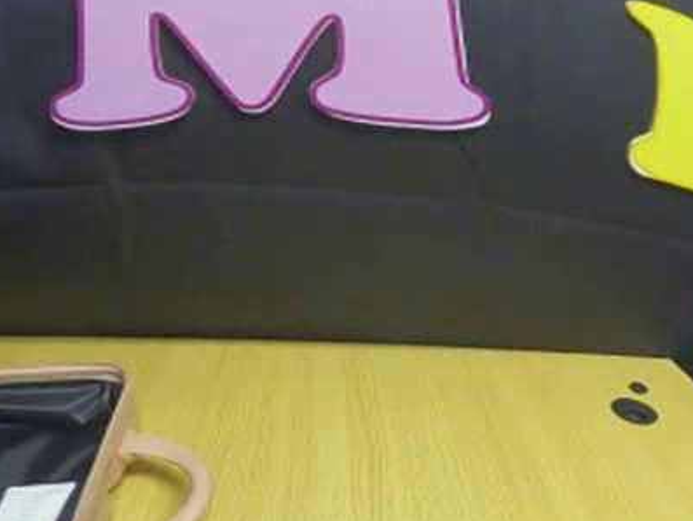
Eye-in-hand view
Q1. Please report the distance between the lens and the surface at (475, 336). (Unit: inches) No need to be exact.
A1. 23 in

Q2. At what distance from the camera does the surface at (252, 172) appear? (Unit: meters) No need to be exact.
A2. 0.46 m

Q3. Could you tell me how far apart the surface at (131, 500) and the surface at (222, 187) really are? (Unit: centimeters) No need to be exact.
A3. 31 cm

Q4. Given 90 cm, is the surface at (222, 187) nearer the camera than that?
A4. Yes

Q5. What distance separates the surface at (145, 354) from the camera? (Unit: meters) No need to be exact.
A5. 0.54 m

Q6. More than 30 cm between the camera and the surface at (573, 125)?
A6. Yes

